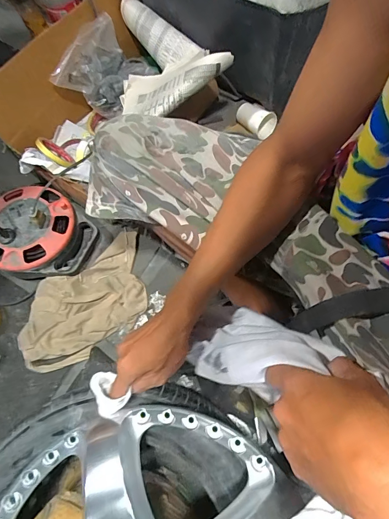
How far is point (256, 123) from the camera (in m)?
0.845
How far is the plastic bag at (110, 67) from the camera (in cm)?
79.7
